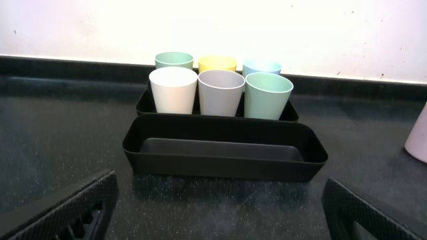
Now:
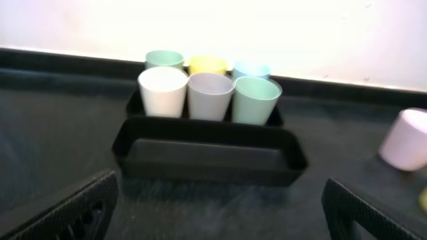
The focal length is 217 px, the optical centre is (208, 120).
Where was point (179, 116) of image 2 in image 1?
[189, 112]
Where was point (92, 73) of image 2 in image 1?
[103, 78]
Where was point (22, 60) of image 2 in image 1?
[37, 67]
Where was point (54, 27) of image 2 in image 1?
[67, 34]
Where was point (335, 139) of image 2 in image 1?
[354, 135]
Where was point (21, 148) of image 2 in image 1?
[33, 148]
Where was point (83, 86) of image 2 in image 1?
[95, 90]
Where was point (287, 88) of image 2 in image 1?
[299, 86]
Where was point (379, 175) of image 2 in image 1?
[406, 171]
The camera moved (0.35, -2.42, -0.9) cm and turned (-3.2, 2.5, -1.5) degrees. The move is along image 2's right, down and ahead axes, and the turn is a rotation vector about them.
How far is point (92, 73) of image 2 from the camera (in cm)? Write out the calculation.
In image 1: (103, 78)
Lens distortion: small
With the camera's turn undone = (103, 78) rotated by (3.2, -2.5, 1.5) degrees = (91, 61)
Disparity in y = 61 - 73 = -12 px
Pixels from centre = 61 - 120 = -59 px
Depth = (focal length * move down - pixels from centre * move ahead) / disparity = (217 * (-2.42) - (-59) * (-0.9)) / (-12) = (-525.14 - 53.1) / (-12) = -578.24 / (-12) = 48.2 cm
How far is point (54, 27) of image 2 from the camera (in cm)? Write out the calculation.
In image 1: (67, 34)
Lens distortion: small
With the camera's turn undone = (67, 34) rotated by (3.2, -2.5, 1.5) degrees = (52, 13)
Disparity in y = 13 - 27 = -14 px
Pixels from centre = 13 - 120 = -107 px
Depth = (focal length * move down - pixels from centre * move ahead) / disparity = (217 * (-2.42) - (-107) * (-0.9)) / (-14) = (-525.14 - 96.3) / (-14) = -621.44 / (-14) = 44.4 cm
